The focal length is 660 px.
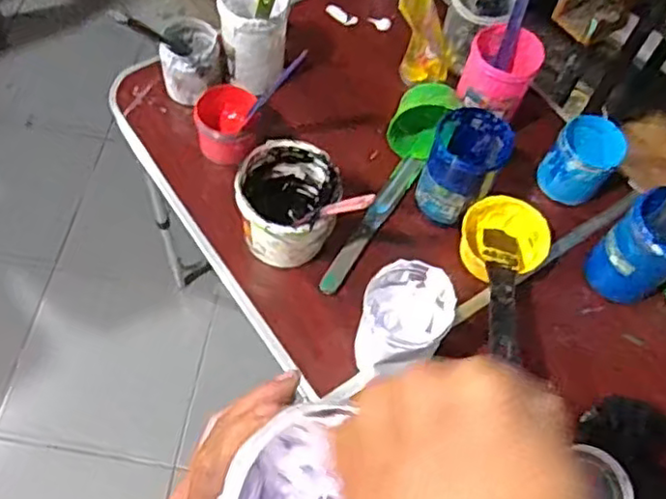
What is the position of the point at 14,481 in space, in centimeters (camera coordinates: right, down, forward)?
(-65.7, 47.8, 135.1)

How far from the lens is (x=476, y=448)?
19.3 centimetres

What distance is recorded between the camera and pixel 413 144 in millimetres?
970

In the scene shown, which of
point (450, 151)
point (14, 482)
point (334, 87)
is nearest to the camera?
point (450, 151)

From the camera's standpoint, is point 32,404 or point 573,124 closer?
point 573,124

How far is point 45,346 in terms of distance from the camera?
1.434 meters

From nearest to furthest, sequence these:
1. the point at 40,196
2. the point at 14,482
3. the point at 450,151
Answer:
the point at 450,151 < the point at 14,482 < the point at 40,196

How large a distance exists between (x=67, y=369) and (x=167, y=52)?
813mm

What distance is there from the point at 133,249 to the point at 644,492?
3.600ft

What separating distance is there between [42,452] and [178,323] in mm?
385

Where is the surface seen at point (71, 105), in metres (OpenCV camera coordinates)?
(-0.691, -0.380, 1.719)

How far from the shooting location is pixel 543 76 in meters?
1.299

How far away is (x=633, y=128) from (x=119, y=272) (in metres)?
1.450

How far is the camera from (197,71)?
3.068 feet

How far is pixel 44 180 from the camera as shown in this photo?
1707mm

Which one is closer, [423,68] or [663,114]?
[423,68]

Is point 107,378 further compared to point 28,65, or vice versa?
point 28,65

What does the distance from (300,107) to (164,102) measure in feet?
0.667

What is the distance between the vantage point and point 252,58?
3.008 ft

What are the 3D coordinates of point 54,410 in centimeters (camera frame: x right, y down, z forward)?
(-59.6, 34.5, 140.4)

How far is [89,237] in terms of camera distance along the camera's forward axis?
4.912 ft

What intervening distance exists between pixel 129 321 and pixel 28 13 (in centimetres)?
112.3

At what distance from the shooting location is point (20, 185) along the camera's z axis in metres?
1.698
